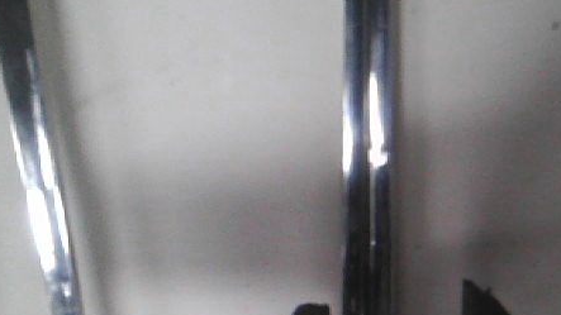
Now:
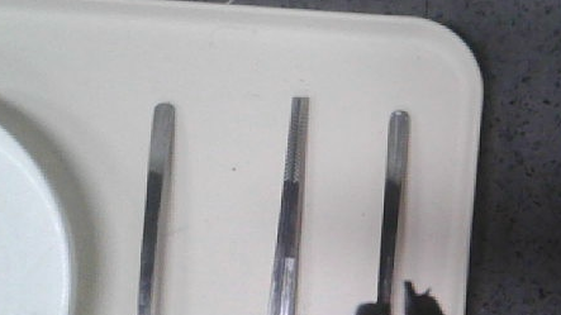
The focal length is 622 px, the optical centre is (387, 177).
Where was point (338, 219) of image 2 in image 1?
[490, 41]
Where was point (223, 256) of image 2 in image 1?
[221, 146]
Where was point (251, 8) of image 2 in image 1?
out of view
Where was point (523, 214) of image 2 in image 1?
out of view
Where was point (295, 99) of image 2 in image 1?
out of view
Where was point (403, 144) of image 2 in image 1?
out of view
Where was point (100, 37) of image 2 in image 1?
out of view
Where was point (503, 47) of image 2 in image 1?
out of view
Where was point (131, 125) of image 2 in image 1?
out of view
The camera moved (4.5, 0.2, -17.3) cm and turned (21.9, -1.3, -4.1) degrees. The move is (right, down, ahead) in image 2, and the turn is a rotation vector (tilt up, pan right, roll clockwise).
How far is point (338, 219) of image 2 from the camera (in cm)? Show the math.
Same point in image 1: (490, 41)
Lens distortion: small
Corrected for the turn = (490, 41) rotated by (-21.9, 1.3, 4.1) degrees = (505, 290)
Shift in x = 505 - 338 = 167 px
Pixels from centre = 505 - 387 = 118 px
Depth = (focal length * move right - pixels from centre * move ahead) / shift = (622 * 4.5 - 118 * (-17.3)) / 167 = (2799 - (-2041.4)) / 167 = 4840.4 / 167 = 29.0 cm
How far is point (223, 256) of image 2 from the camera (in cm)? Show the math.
Same point in image 1: (221, 146)
Lens distortion: small
Corrected for the turn = (221, 146) rotated by (-21.9, 1.3, 4.1) degrees = (222, 379)
Shift in y = 379 - 256 = 123 px
Pixels from centre = 379 - 177 = 202 px
Depth = (focal length * move down - pixels from centre * move ahead) / shift = (622 * 0.2 - 202 * (-17.3)) / 123 = (124.4 - (-3494.6)) / 123 = 3619 / 123 = 29.4 cm
